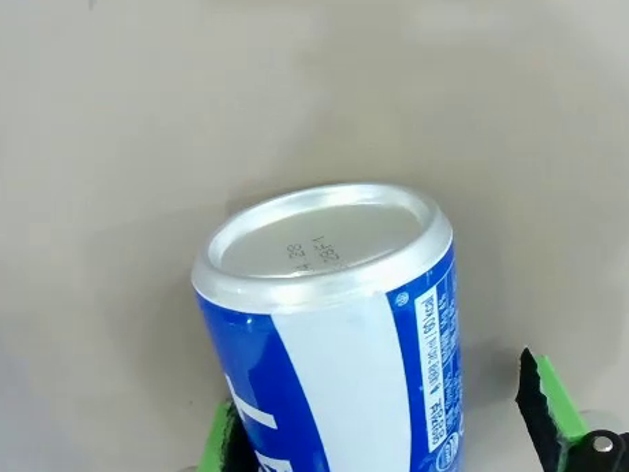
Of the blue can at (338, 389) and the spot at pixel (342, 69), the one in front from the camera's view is the blue can at (338, 389).
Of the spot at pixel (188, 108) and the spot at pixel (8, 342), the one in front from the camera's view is the spot at pixel (188, 108).
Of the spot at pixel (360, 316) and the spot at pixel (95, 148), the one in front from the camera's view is the spot at pixel (360, 316).
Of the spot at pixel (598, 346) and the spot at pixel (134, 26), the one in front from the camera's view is the spot at pixel (134, 26).
